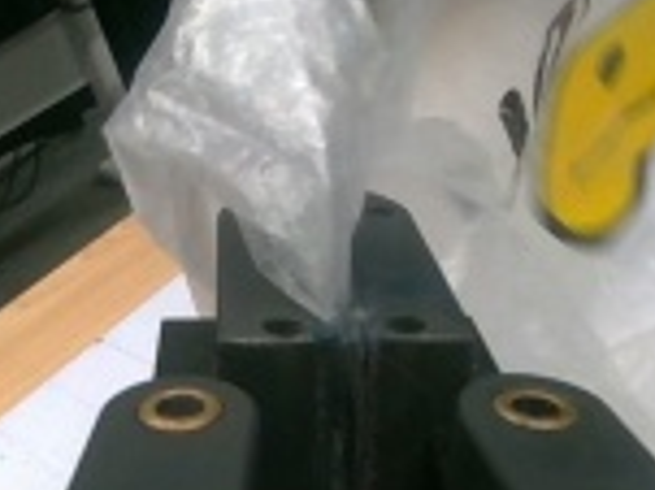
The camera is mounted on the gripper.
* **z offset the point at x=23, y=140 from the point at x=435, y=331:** 83.3 in
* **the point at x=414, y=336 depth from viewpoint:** 3.3 in
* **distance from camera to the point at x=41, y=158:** 84.9 in
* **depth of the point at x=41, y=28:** 69.1 in
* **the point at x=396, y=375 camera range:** 3.3 in
